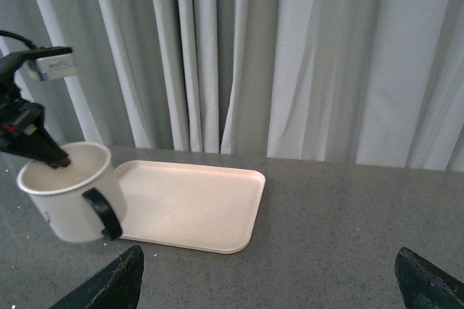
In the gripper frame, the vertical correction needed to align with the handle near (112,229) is 159 millimetres down.
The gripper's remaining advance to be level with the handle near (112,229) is 216 millimetres.
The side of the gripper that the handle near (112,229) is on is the left.
